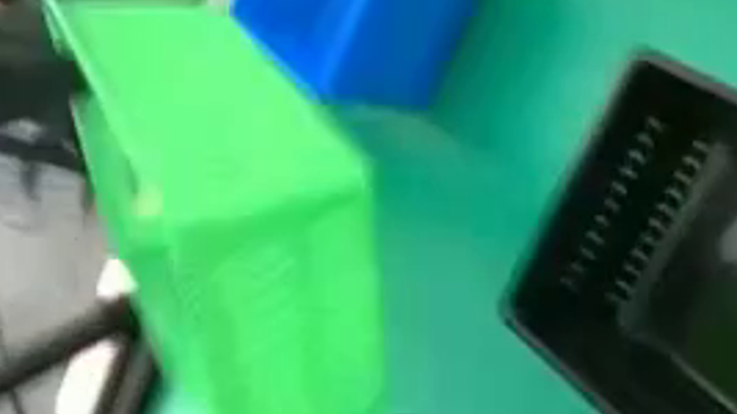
Query: depth of pixel (x=691, y=360)
Give it in millimetres. Just the number.
Result: 326
Query: Along the viewing direction, how far away is pixel (x=531, y=128)? Give it in millimetres. Just the number.
Result: 445
Query: Looking at this photo, what's the depth of pixel (x=418, y=95)? Give it in millimetres. Just the number.
Result: 514
Query: What distance is pixel (x=423, y=396) from the camera at? Give it in millimetres. Just the number.
Result: 462
Query: Say how far pixel (x=531, y=128) is from pixel (x=564, y=299). Give it in millimetres. Just the number.
Result: 130
Query: Guess how far pixel (x=564, y=299) is from the lens. Give it in millimetres. Just the number.
Result: 338
Query: How far does pixel (x=586, y=368) lie from the point of view of this shot? Give it in millimetres. Just the number.
Result: 306
